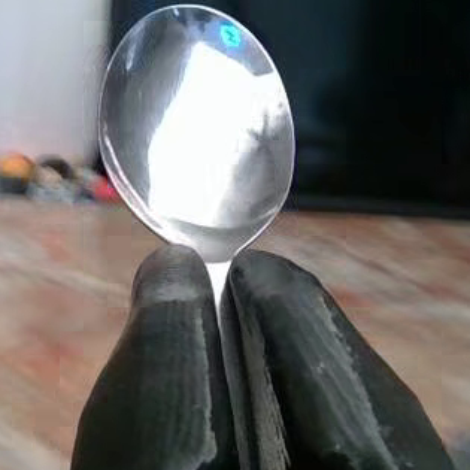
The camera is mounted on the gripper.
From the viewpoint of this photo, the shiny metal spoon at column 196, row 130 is 12.2 centimeters away.
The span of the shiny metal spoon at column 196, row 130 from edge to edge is 4.8 centimeters.
